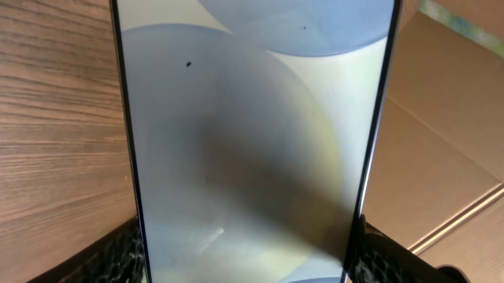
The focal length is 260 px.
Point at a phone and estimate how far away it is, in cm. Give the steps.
Position in the image: (253, 75)
Edges: (128, 141), (374, 141)
Span in pixels = 374 - 128 = 246 px
Physical span ≈ 7.4 cm
Depth = focal length × physical span / span in pixels = 260 × 7.4 / 246 = 7.8 cm
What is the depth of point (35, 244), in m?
0.311
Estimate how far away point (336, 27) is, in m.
0.067
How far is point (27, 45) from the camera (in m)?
0.166
